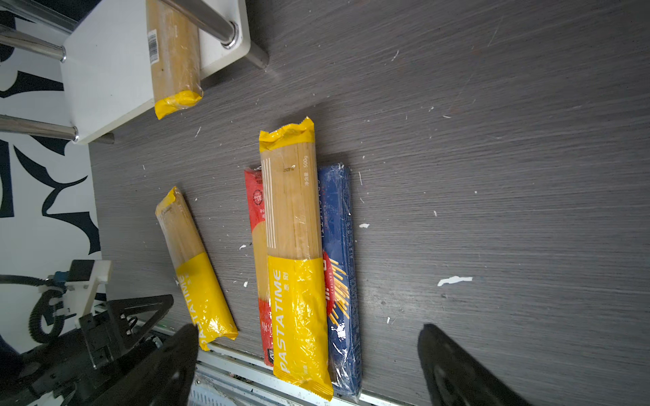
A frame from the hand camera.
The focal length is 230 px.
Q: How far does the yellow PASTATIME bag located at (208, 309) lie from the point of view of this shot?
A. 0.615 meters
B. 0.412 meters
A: B
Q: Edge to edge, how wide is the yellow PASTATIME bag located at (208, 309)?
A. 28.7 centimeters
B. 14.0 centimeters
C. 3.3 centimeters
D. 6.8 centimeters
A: D
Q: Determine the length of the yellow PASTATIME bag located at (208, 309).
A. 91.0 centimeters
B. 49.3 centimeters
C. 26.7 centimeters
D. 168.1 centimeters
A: C
